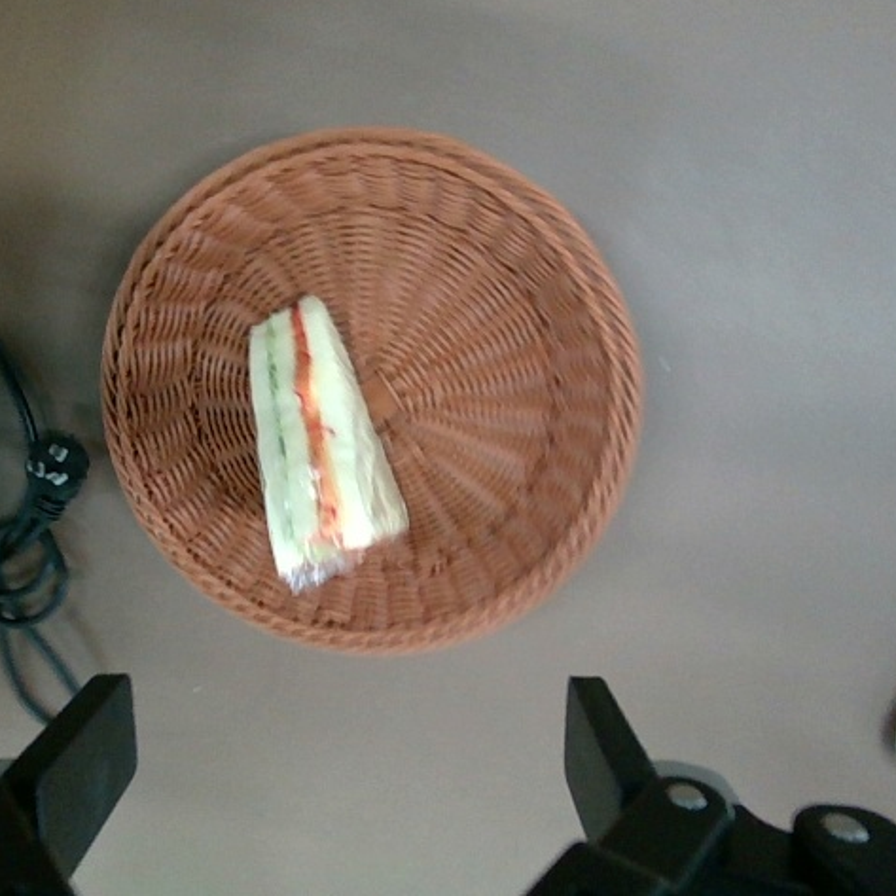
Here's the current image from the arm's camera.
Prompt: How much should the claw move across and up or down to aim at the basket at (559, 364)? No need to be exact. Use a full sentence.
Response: To point right at the basket at (559, 364), I need to shift 10 cm right and 6 cm up.

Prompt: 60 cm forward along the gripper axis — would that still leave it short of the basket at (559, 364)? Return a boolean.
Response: false

